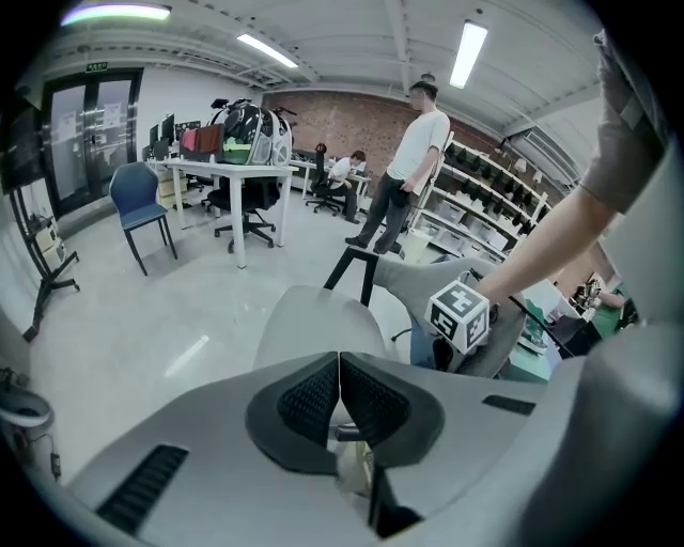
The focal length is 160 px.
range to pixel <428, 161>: 1004 mm
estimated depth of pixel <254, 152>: 771 mm
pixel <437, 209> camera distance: 2433 mm
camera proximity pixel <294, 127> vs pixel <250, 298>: pixel <250, 298>
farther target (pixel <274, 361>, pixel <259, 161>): pixel <259, 161>
